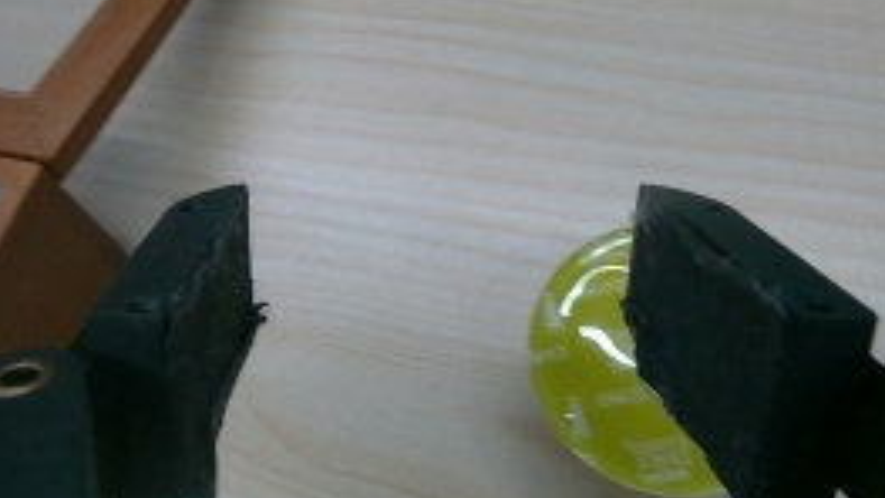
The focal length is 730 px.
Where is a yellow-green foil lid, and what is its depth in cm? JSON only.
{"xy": [610, 418], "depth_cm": 13.6}
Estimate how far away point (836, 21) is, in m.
0.218
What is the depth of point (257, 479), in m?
0.174
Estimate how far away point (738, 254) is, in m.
0.077
